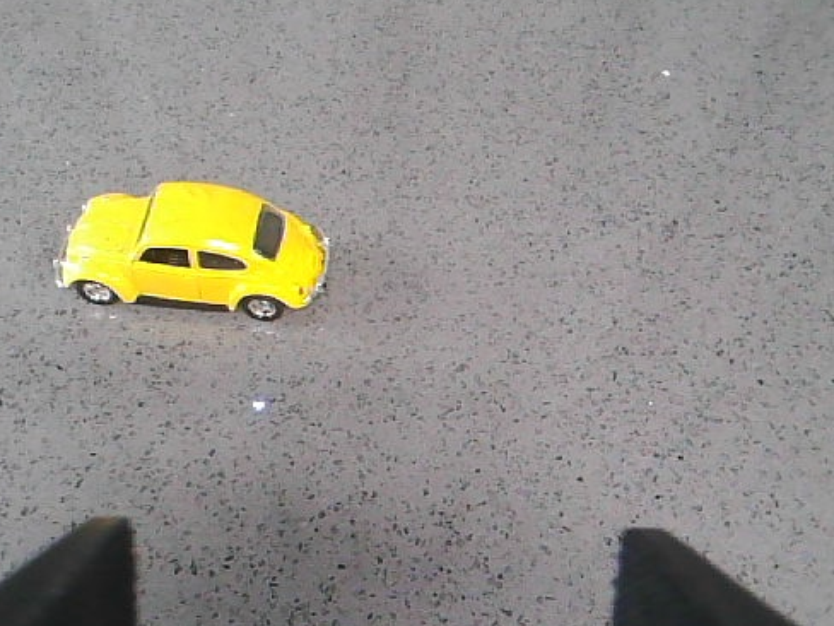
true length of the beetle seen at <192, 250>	10.6 centimetres.
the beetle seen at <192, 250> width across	4.8 centimetres.
